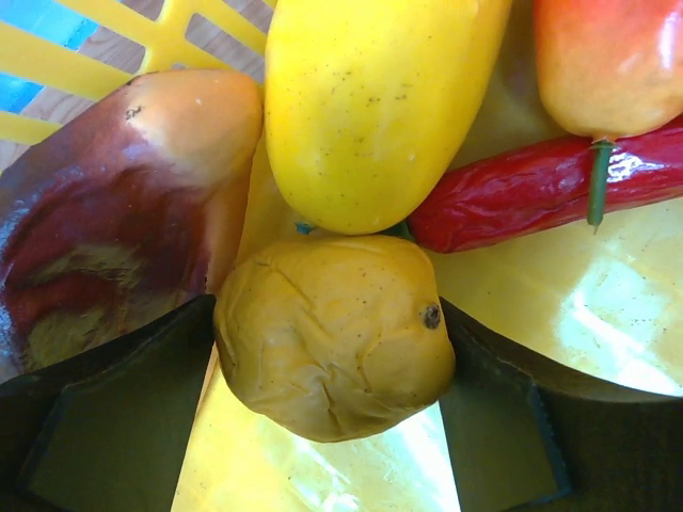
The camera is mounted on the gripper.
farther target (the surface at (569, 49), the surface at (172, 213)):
The surface at (172, 213).
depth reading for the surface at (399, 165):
100 mm.
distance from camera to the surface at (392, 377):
99 mm.
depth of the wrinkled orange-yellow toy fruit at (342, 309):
101 mm.
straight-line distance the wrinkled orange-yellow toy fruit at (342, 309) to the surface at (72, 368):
58 mm.
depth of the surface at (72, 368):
83 mm.
